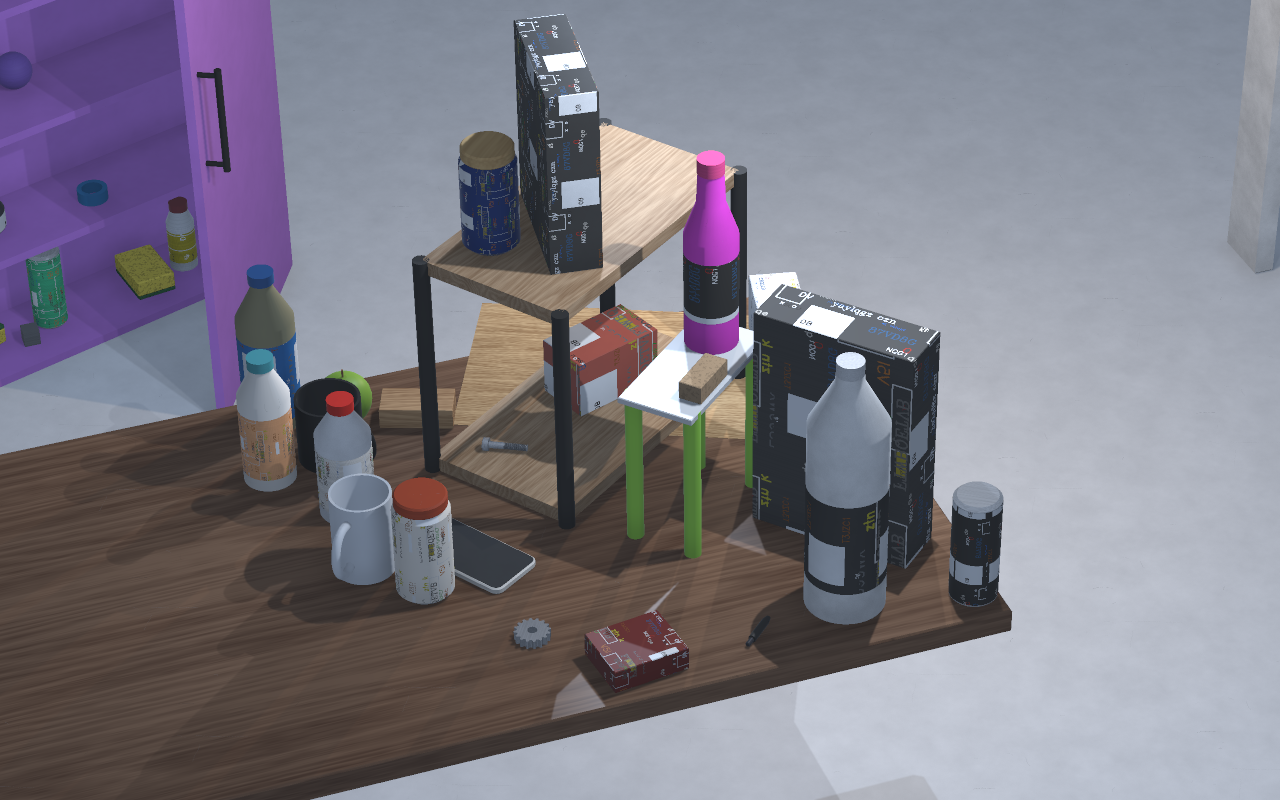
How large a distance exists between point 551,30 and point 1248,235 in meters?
2.112

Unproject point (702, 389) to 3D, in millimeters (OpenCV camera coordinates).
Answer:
(66, -11, 3716)

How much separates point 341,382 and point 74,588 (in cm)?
39.1

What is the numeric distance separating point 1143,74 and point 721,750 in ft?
6.240

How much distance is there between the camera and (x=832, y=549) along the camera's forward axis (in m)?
3.674

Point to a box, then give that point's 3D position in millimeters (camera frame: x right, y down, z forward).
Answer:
(803, 376), at (173, -25, 3732)

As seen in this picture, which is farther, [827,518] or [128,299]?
[128,299]

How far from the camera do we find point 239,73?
521.5 centimetres

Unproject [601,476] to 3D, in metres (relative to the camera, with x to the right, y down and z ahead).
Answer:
(-0.043, 0.085, 3.917)

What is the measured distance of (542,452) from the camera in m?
3.955

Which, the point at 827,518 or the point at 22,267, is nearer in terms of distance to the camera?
the point at 827,518

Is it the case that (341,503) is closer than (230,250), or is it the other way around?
(341,503)

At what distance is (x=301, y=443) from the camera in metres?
3.949

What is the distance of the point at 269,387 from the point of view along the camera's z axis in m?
3.864

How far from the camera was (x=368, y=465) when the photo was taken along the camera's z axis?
3851 millimetres

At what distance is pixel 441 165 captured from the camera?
588.5 cm

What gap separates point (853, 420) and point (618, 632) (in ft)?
1.113

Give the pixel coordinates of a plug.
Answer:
[758,630]

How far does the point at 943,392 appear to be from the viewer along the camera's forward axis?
17.520 feet
